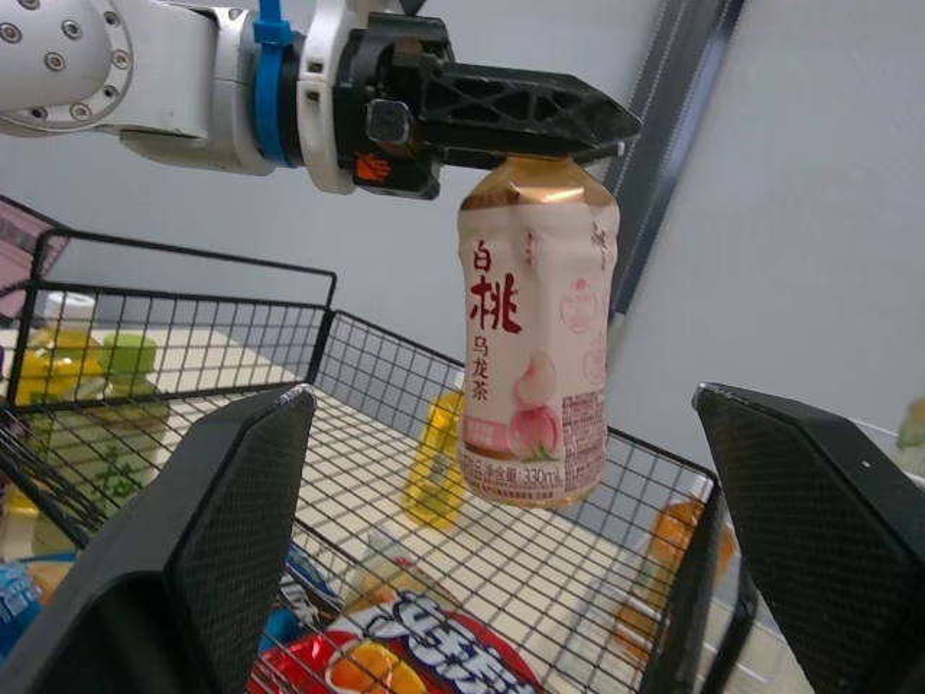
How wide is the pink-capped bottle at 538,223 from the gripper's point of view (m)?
0.050 meters.
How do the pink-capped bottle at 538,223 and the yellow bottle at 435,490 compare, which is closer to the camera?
The pink-capped bottle.
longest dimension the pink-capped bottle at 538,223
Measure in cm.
12.2 centimeters.
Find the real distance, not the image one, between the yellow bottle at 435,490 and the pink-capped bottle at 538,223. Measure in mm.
327 millimeters.
